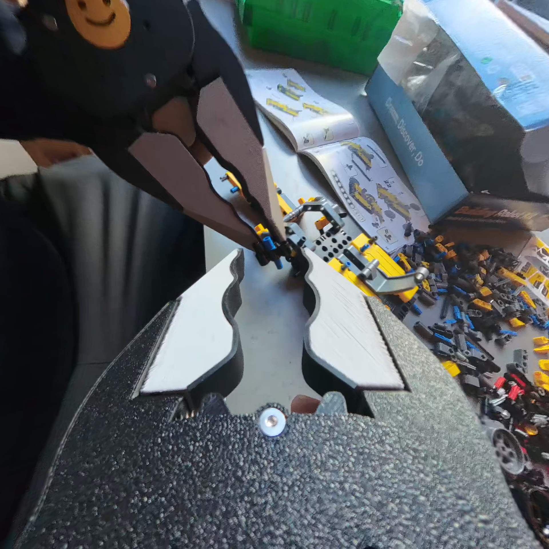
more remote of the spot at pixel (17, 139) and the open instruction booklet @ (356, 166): the open instruction booklet @ (356, 166)
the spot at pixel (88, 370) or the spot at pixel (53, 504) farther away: the spot at pixel (88, 370)
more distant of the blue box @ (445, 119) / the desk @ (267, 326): the blue box
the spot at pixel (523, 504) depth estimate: 0.17 metres
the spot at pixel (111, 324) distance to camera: 0.23 metres
